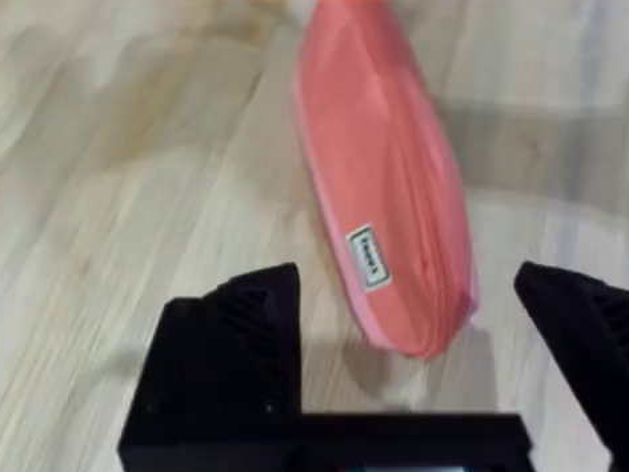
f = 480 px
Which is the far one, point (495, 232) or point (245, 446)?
point (495, 232)
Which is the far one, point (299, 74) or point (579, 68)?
point (579, 68)
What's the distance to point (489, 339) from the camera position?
about 0.319 metres
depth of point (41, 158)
about 0.326 metres
